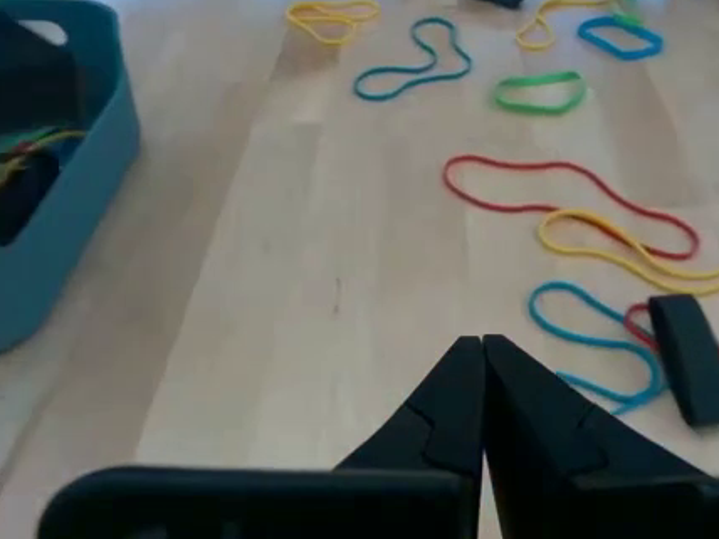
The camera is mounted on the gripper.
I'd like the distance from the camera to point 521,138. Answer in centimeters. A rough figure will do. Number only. 35
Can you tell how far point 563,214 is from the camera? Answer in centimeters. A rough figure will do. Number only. 30
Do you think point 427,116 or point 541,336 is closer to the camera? point 541,336
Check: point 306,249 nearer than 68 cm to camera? Yep.
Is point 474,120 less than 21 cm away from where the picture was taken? Nope.
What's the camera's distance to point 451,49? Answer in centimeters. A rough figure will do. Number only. 42
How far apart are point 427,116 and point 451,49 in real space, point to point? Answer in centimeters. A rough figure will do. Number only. 9
